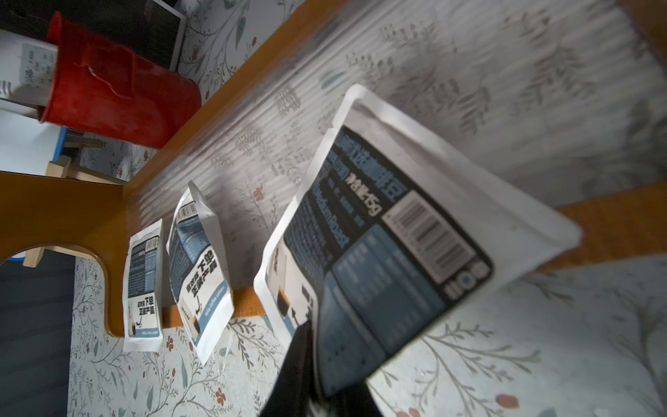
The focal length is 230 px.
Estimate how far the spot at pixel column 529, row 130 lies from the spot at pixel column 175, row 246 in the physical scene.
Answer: About 25.2 cm
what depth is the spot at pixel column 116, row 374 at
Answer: About 36.0 cm
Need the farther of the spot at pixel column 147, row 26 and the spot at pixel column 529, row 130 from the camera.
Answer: The spot at pixel column 147, row 26
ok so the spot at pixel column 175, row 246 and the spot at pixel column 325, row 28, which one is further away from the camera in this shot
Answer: The spot at pixel column 175, row 246
